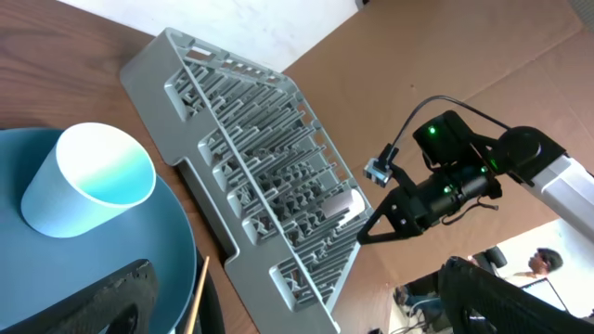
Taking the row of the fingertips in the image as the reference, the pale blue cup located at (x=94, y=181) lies above it.
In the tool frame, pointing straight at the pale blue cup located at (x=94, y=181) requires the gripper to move down.
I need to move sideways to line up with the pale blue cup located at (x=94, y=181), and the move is 19.2 cm left.
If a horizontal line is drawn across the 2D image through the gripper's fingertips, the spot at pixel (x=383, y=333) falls below it.
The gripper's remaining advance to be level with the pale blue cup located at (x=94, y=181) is 17.4 cm.
